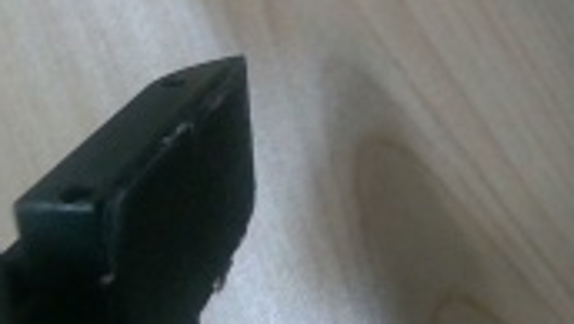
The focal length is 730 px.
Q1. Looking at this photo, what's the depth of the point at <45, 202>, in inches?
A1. 2.7in

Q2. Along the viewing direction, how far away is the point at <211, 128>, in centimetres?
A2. 8.9cm

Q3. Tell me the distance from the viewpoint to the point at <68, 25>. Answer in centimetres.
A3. 14.2cm

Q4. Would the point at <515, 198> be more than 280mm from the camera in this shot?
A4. No

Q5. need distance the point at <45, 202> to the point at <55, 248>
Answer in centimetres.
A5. 0.4cm

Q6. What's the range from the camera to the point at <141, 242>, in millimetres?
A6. 75mm

